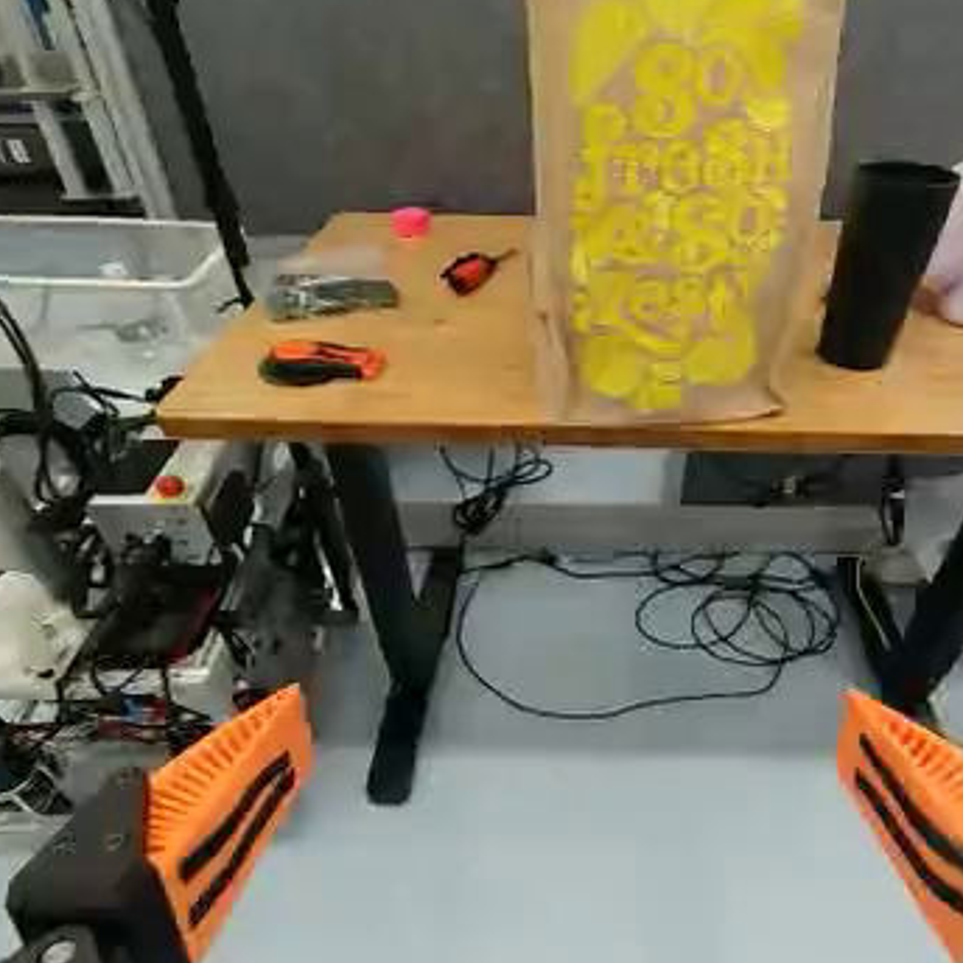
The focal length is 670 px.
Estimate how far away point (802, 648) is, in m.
1.31
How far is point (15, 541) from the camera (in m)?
0.73
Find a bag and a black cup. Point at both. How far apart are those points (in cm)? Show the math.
Bag: at (687, 12), depth ≈ 42.0 cm
Black cup: at (897, 205), depth ≈ 55.7 cm
Offset in the image plane ≈ 20.6 cm
Depth offset = 55.7 - 42.0 = 13.7 cm
Distance = sqrt(offset in the image plane^2 + depth offset^2) = sqrt(20.6^2 + 13.7^2) = 24.7 cm
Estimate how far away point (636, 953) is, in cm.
90.6
